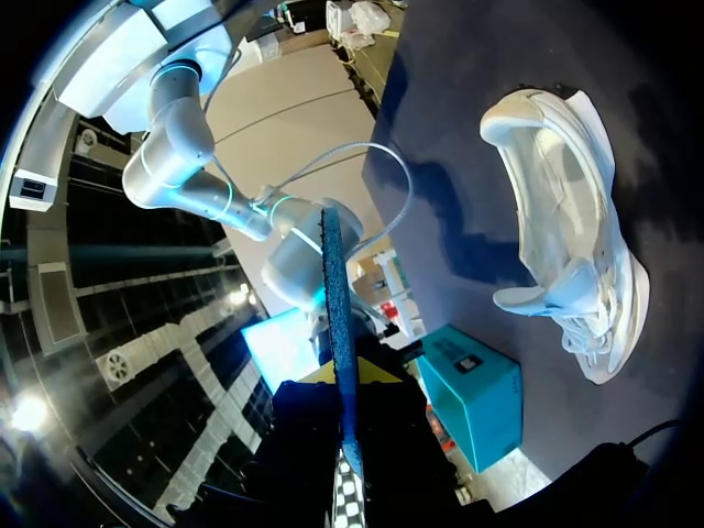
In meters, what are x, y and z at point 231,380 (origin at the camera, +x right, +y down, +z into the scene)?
(-2.912, 2.711, 4.710)

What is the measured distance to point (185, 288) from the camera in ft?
14.688

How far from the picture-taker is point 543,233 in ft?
0.482

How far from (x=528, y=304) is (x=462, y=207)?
0.329 metres

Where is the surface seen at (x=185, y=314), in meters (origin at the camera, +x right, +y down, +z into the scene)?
(-3.704, 1.000, 4.207)

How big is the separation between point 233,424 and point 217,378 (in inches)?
44.88

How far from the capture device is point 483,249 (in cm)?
36.7

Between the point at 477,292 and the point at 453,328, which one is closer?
the point at 477,292

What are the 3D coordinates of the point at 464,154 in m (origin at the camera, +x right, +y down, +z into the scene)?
(0.179, -0.180, 0.300)

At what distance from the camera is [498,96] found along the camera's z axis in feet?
0.565

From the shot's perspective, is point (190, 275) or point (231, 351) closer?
point (190, 275)

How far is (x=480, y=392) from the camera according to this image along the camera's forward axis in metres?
0.339

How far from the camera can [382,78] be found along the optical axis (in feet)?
5.132

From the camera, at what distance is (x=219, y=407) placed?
387.1 cm

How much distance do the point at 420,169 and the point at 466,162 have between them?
0.170 metres

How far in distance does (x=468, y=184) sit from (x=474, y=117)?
120mm

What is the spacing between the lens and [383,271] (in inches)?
71.20

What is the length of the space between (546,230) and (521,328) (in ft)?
0.829

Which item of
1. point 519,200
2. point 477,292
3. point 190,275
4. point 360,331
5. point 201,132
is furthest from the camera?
point 190,275

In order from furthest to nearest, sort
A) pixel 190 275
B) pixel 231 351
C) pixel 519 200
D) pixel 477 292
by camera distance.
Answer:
1. pixel 231 351
2. pixel 190 275
3. pixel 477 292
4. pixel 519 200

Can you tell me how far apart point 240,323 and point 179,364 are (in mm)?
2645

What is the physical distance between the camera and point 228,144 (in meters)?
1.875

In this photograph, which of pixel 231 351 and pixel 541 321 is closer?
pixel 541 321
